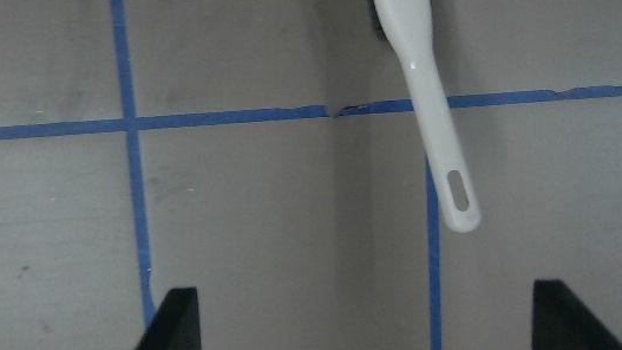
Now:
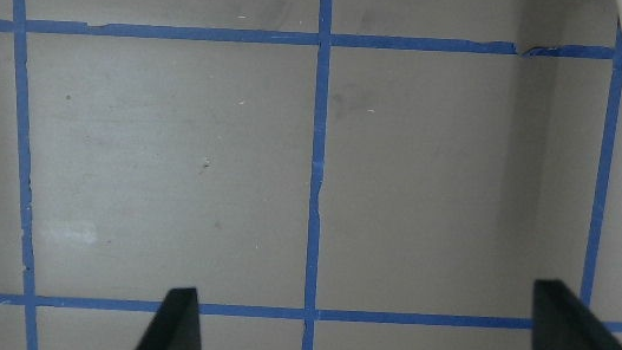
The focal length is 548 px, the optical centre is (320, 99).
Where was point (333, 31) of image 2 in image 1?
[139, 115]
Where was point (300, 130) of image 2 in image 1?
[119, 219]
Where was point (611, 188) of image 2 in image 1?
[444, 235]
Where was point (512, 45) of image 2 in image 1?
[323, 108]
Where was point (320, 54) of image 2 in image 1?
[129, 140]
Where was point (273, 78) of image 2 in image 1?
[82, 170]
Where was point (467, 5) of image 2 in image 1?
[272, 74]
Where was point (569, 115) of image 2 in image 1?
[390, 169]
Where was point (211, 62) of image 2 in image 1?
[15, 161]
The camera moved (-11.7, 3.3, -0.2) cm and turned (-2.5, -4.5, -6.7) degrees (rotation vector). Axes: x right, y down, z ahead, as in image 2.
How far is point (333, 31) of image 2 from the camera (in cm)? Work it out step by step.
In image 1: (139, 115)
Lens distortion: small
Corrected for the turn = (139, 115) rotated by (2.5, 4.5, 6.7) degrees = (186, 73)
Shift in x = 186 − 333 = -147 px
Pixels from centre = 186 − 320 = -134 px
Depth = (focal length × move right − pixels from centre × move ahead) / shift = (548 × (-11.7) − (-134) × (-0.2)) / (-147) = (-6411.6 − 26.8) / (-147) = -6438.4 / (-147) = 43.8 cm
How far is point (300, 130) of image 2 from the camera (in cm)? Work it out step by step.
In image 1: (119, 219)
Lens distortion: small
Corrected for the turn = (119, 219) rotated by (2.5, 4.5, 6.7) degrees = (157, 171)
Shift in x = 157 − 300 = -143 px
Pixels from centre = 157 − 320 = -163 px
Depth = (focal length × move right − pixels from centre × move ahead) / shift = (548 × (-11.7) − (-163) × (-0.2)) / (-143) = (-6411.6 − 32.6) / (-143) = -6444.2 / (-143) = 45.1 cm
